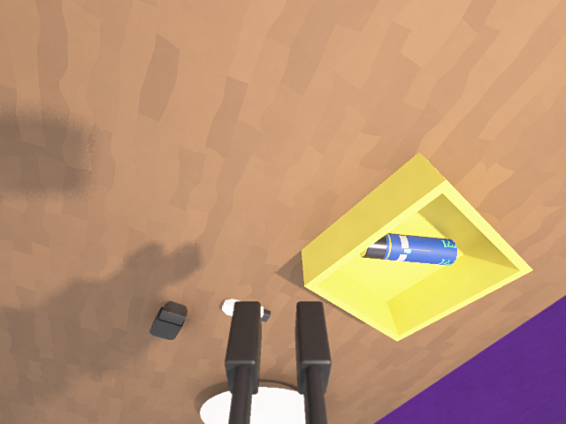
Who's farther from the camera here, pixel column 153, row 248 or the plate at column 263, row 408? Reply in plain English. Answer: Of pixel column 153, row 248 and the plate at column 263, row 408, the more remote from the camera is the plate at column 263, row 408.
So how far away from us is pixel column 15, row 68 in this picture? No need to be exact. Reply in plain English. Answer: Pixel column 15, row 68 has a depth from the camera of 17 cm.
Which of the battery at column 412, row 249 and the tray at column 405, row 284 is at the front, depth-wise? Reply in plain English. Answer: For the battery at column 412, row 249 versus the tray at column 405, row 284, closer to the camera is the battery.
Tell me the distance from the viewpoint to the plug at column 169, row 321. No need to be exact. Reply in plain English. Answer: The depth of the plug at column 169, row 321 is 28 cm.
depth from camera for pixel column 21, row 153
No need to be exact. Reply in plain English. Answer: Along the camera's viewing axis, pixel column 21, row 153 is 20 cm out.
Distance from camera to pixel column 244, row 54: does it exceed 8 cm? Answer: Yep.
